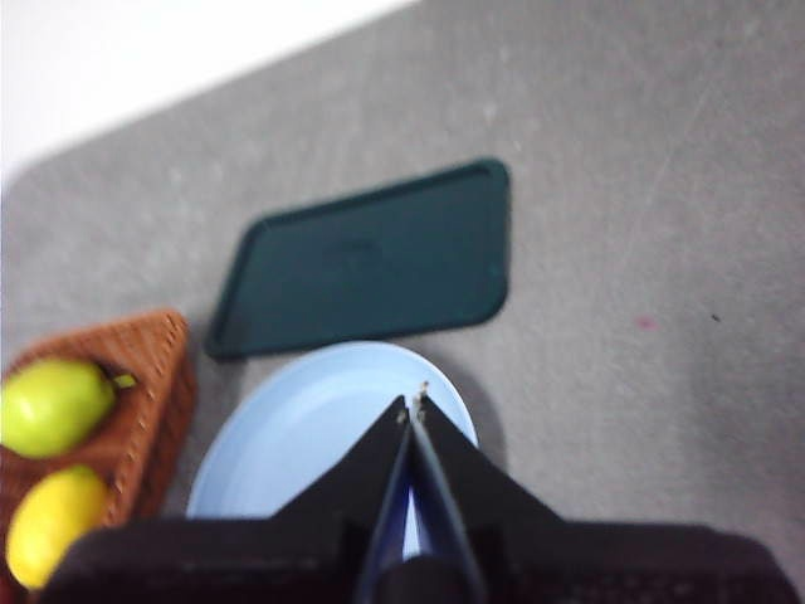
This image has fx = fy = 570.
> Alignment to the lemon at 50,521, two components please: lateral and vertical. Measure in cm. Reply in plain English.
The horizontal and vertical correction to target the lemon at 50,521 is 24.2 centimetres to the left and 20.4 centimetres down.
> How long is a straight line from the fingertips to the plate at 303,434 in cm? Reply in plain English.
The separation between the fingertips and the plate at 303,434 measures 30.1 centimetres.
> Whether the basket at 145,359 is to the gripper's right. (Y/N)
N
> Would the gripper still be short of the basket at 145,359 after advancing 20 centimetres in the direction it points? (Y/N)
Y
> How far must the jaws travel forward to reach the level of the lemon at 50,521 in cm? Reply in plain English.
Counting only the direction the gripper points, the lemon at 50,521 is ahead of the jaw tips by 19.7 centimetres.
